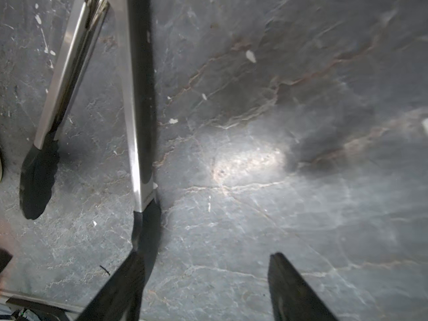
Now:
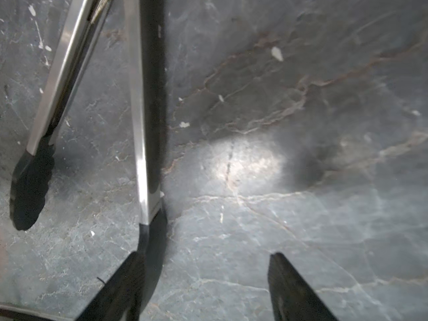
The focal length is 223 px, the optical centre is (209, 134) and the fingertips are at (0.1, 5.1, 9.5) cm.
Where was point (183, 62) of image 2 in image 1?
[170, 64]
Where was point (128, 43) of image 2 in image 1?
[121, 48]
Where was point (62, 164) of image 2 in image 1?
[66, 159]
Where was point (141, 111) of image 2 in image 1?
[132, 108]
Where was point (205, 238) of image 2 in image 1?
[196, 227]
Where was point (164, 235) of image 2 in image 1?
[159, 224]
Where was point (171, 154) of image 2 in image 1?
[162, 148]
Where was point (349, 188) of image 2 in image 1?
[320, 178]
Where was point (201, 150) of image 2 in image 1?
[188, 144]
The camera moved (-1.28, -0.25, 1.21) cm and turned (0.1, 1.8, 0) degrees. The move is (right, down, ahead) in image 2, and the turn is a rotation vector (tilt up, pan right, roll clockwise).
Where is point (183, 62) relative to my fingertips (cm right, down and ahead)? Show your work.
Same point in image 1: (170, 64)
Lens distortion: small
Corrected for the turn = (170, 64) rotated by (-0.1, -1.8, 0) degrees = (163, 64)
Disparity in x = 163 - 183 = -20 px
Pixels from centre = 163 - 209 = -46 px
Depth = (focal length * move right - pixels from centre * move ahead) / disparity = (223 * (-1.28) - (-46) * 1.21) / (-20) = (-285.44 - (-55.66)) / (-20) = -229.78 / (-20) = 11.5 cm
Right of the camera ~ -1.3 cm
Down from the camera ~ -3.5 cm
From the fingertips = (right, down, depth) - fingertips = (-1.3, -3.5, 11.5) - (0.1, 5.1, 9.5) = (-1.4, -8.6, 2.0) cm
If I closed now, would that point be between the fingertips? no
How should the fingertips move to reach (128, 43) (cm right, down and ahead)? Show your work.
Same point in image 1: (121, 48)
Lens distortion: small
Corrected for the turn = (121, 48) rotated by (-0.1, -1.8, 0) degrees = (113, 47)
Disparity in x = 113 - 128 = -15 px
Pixels from centre = 113 - 209 = -96 px
Depth = (focal length * move right - pixels from centre * move ahead) / disparity = (223 * (-1.28) - (-96) * 1.21) / (-15) = (-285.44 - (-116.16)) / (-15) = -169.28 / (-15) = 11.3 cm
Right of the camera ~ -4.1 cm
Down from the camera ~ -4.3 cm
From the fingertips = (right, down, depth) - fingertips = (-4.1, -4.3, 11.3) - (0.1, 5.1, 9.5) = (-4.2, -9.4, 1.8) cm
If I closed now, would that point be between the fingertips? no
